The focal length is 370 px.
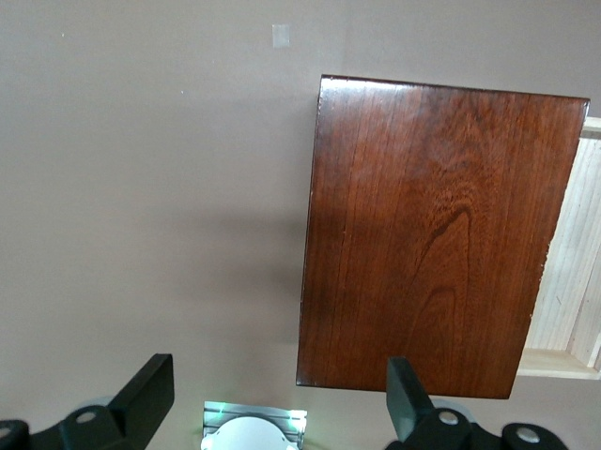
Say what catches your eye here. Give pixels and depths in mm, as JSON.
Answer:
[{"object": "box", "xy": [438, 234], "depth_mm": 378}]

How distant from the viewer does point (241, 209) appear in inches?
23.16

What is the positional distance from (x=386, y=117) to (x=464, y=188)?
0.11 meters

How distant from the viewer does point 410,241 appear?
380mm

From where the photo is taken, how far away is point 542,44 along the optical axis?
51.9 centimetres

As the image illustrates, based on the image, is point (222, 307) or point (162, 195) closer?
point (162, 195)

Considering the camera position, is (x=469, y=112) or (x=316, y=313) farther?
(x=316, y=313)

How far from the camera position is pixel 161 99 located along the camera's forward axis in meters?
0.54

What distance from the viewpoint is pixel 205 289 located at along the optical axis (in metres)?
0.63

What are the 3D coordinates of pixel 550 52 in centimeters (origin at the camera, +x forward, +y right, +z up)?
(52.2, 35.8, 25.7)

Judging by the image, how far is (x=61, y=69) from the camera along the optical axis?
1.754 feet

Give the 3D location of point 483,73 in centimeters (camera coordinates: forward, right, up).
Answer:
(53.1, 26.4, 22.9)

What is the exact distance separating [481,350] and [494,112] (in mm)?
260

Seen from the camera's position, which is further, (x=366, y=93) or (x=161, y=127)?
(x=161, y=127)

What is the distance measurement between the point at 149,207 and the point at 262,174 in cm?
19.3

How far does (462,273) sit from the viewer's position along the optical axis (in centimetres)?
38.9

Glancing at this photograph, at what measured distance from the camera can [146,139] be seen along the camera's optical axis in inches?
22.06

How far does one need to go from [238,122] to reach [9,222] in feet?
1.37
